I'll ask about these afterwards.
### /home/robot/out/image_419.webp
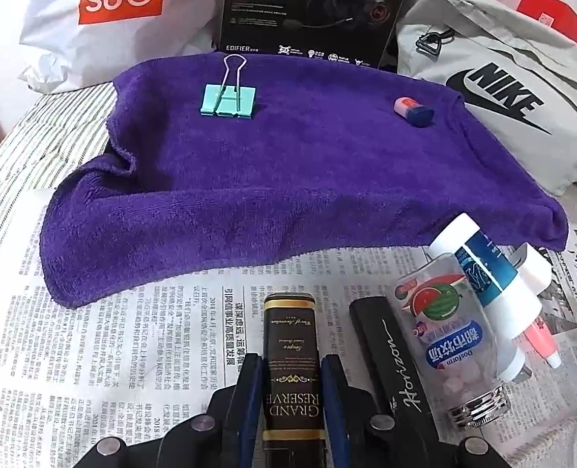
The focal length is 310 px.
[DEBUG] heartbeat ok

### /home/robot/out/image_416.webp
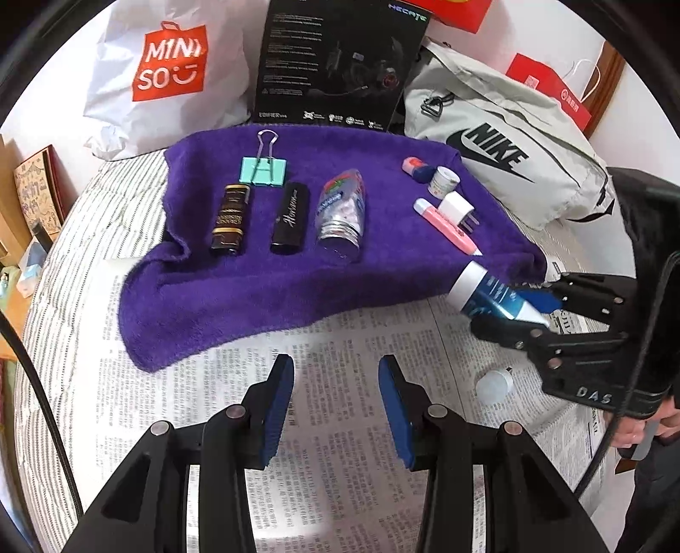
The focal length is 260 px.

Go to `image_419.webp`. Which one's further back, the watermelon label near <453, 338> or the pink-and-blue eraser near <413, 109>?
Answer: The pink-and-blue eraser.
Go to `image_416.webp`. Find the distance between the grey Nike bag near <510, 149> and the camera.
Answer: Approximately 26.9 cm.
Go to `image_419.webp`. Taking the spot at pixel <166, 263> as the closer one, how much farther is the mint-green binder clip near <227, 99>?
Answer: Approximately 9.5 cm.
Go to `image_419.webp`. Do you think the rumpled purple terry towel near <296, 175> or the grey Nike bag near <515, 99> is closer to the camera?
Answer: The rumpled purple terry towel.
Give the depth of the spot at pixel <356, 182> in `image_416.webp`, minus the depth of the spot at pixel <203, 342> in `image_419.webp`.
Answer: 6.5 cm.
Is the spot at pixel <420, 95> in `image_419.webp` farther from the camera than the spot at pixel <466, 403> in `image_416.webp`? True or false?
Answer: True.
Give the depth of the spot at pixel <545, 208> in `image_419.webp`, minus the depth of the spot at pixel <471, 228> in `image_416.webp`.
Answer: -6.8 cm.
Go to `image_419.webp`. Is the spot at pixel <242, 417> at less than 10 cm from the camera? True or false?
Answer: True.
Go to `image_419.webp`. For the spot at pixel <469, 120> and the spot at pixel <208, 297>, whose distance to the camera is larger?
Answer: The spot at pixel <469, 120>.
